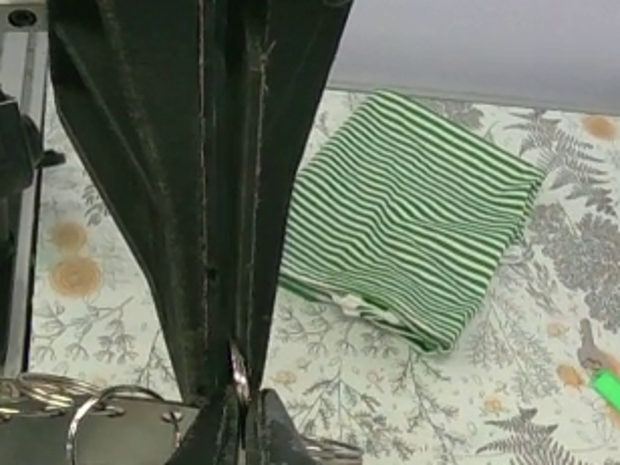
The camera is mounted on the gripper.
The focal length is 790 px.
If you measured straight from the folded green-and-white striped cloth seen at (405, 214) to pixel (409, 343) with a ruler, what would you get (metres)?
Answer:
0.130 meters.
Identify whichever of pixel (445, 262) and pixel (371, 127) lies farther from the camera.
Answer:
Pixel (371, 127).
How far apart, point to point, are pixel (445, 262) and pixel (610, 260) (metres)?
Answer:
0.179 meters.
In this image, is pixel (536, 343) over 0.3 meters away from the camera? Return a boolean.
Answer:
True
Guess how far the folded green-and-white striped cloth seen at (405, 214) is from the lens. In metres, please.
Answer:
0.703 meters.
